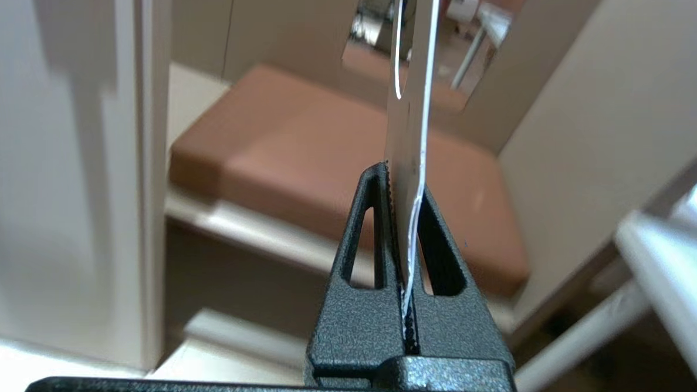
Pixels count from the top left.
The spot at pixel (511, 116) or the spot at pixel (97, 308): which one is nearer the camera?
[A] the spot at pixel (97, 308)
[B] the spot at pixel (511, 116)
[A]
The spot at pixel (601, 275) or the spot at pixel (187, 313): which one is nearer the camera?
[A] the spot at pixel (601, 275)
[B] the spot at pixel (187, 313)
[A]
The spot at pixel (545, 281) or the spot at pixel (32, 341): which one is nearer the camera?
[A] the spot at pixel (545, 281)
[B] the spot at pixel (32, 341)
[A]
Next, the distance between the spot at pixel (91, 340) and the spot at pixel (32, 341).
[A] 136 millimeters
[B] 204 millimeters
[A]
